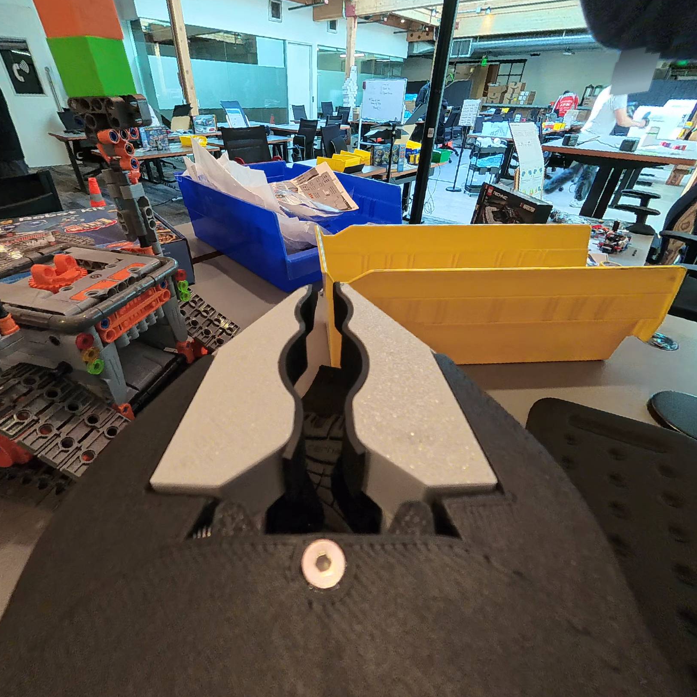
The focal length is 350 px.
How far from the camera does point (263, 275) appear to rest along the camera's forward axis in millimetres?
439

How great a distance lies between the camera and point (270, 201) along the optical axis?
0.417 metres

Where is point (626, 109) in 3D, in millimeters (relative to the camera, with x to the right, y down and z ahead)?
(1736, -1523, 2203)

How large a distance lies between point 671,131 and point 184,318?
11.183ft

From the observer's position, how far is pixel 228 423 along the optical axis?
7.5 centimetres

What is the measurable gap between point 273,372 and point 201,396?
0.018m

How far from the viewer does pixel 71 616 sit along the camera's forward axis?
1.76 inches

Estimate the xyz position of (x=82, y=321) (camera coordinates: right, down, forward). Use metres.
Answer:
(-0.129, -0.014, 0.157)

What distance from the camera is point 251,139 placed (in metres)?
2.972

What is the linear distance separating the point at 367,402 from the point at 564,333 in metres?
0.287

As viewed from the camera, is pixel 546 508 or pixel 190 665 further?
pixel 546 508

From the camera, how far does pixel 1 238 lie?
1.200 feet

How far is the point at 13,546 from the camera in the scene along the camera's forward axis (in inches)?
7.17

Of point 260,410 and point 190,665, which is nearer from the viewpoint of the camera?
point 190,665

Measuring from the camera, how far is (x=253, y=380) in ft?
0.280

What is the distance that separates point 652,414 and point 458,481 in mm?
316

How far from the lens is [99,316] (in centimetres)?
16.3

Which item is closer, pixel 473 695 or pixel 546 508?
pixel 473 695

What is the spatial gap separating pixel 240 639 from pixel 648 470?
0.266 meters

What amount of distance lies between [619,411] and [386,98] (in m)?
5.740

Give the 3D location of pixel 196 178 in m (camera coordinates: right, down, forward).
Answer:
(-0.218, -0.243, 0.456)
